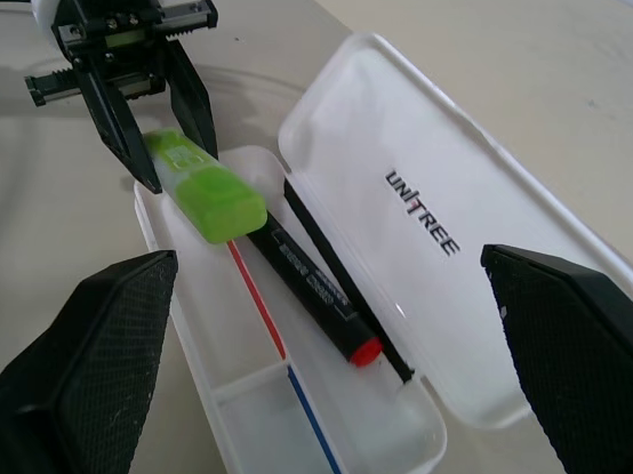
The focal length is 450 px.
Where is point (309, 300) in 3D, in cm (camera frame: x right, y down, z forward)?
(-0.4, 3.2, 22.7)

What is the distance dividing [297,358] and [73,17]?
0.197 m

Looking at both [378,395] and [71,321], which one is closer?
[71,321]

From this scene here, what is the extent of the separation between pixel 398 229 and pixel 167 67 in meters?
0.154

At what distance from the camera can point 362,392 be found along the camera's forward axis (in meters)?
0.211

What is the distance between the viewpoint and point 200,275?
240 millimetres

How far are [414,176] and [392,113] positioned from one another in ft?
0.126

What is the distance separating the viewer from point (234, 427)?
0.192 m

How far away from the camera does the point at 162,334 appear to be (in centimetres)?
9.3

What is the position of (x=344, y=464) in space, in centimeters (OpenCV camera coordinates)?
(1.1, 9.4, 18.8)

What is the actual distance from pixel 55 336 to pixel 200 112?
0.624ft

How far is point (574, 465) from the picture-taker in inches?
2.83

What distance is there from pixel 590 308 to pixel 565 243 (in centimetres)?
13.6

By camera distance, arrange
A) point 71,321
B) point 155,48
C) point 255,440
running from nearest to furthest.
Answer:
point 71,321 < point 255,440 < point 155,48

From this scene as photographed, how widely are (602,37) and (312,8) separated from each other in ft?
1.108

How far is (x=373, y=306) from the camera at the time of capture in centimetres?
23.2

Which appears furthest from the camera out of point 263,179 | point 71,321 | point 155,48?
point 263,179

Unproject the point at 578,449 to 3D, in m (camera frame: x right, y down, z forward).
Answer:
(0.040, 0.033, 0.071)

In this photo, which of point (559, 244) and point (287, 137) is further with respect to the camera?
point (287, 137)

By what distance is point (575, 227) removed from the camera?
188 mm

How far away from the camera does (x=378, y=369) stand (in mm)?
220

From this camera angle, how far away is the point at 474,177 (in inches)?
8.46

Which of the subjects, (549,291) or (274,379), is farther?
(274,379)
